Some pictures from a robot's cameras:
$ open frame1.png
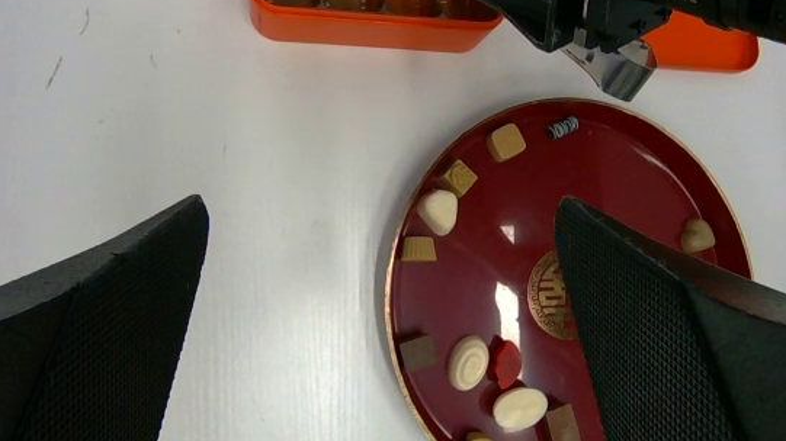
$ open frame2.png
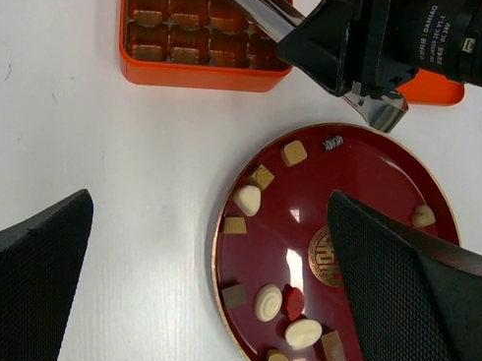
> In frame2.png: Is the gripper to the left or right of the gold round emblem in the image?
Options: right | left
left
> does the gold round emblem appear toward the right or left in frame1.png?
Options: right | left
right
